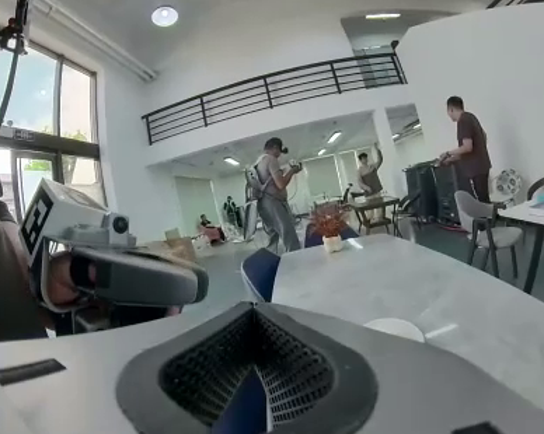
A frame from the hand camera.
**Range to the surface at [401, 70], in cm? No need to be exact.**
around 371 cm

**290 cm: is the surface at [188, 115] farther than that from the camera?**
yep

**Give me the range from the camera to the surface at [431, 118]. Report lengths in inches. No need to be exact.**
around 131 in

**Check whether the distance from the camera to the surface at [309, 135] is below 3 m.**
nope

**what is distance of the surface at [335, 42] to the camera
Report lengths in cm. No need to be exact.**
around 372 cm

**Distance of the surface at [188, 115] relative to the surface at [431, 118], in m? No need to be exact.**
around 5.04 m

